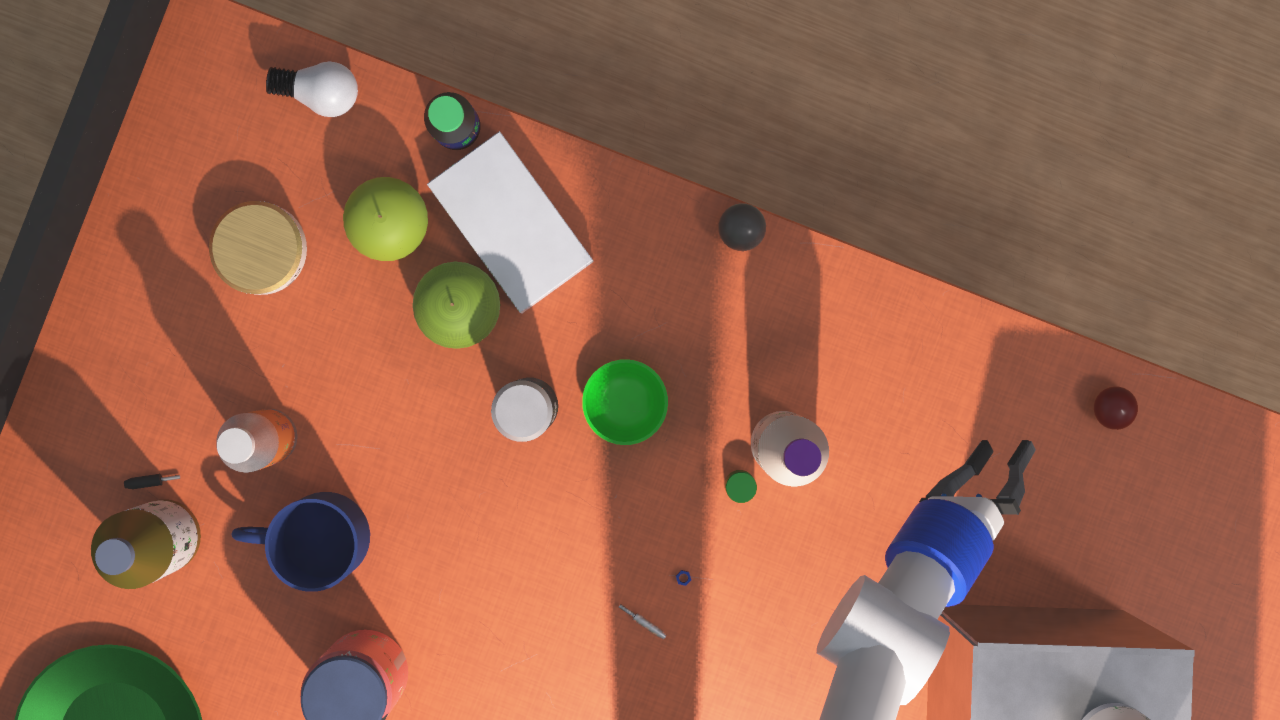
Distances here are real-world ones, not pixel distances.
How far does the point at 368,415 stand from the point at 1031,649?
0.643 m

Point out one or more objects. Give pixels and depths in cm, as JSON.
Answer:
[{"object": "ball", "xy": [742, 227], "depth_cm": 183.8}]

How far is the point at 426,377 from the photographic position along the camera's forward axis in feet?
6.179

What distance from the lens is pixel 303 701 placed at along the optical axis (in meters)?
1.736

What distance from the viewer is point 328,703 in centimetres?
173.6

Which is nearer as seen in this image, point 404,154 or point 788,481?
point 788,481

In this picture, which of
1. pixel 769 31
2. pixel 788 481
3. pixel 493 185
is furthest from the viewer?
pixel 769 31

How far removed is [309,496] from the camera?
6.030ft

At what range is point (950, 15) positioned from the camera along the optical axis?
2.758 meters

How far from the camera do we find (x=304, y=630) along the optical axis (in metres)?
1.886

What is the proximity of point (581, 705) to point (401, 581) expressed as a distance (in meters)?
0.203

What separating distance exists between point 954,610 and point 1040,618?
0.260 ft

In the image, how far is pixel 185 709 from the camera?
1.869 meters

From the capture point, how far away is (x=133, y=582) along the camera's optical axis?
68.72 inches

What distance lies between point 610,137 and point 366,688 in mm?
1193

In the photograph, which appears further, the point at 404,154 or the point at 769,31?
the point at 769,31

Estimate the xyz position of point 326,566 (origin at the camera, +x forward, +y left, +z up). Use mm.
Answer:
(1881, 290, -191)

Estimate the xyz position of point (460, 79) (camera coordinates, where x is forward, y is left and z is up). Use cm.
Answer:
(275.8, 24.4, 38.1)
